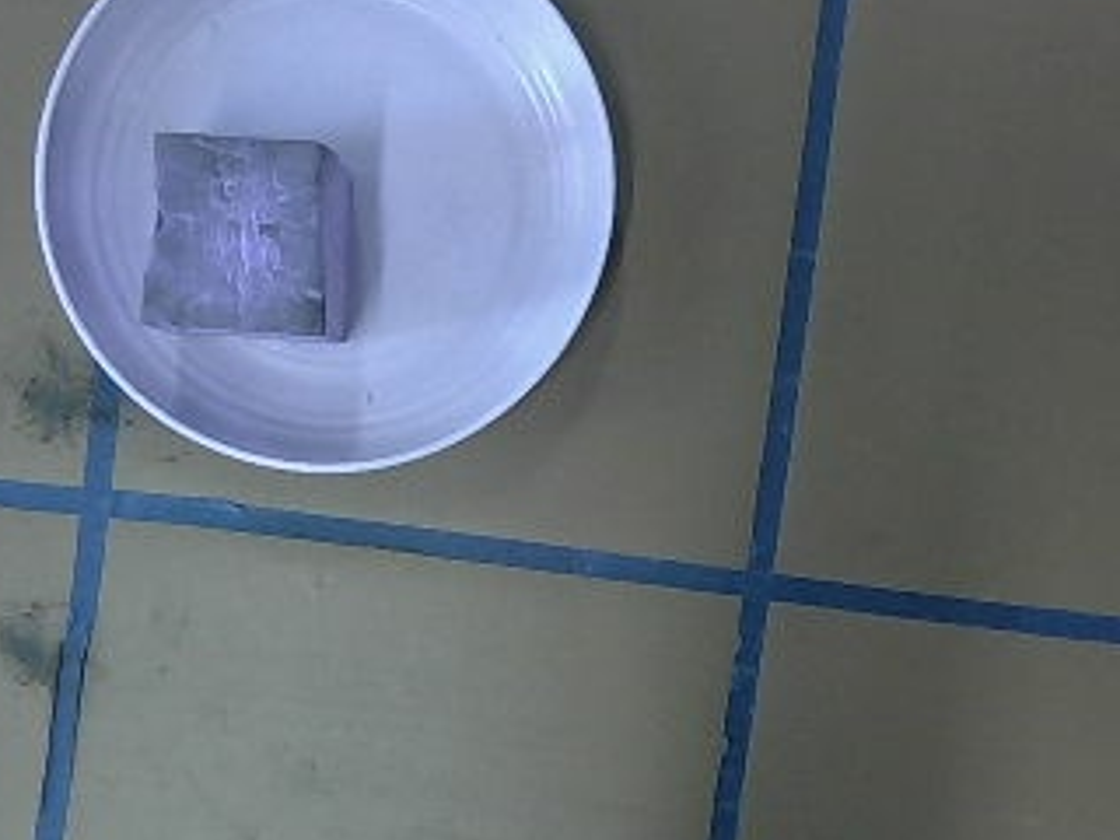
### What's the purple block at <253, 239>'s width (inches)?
2.5

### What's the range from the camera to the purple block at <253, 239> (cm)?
52.0

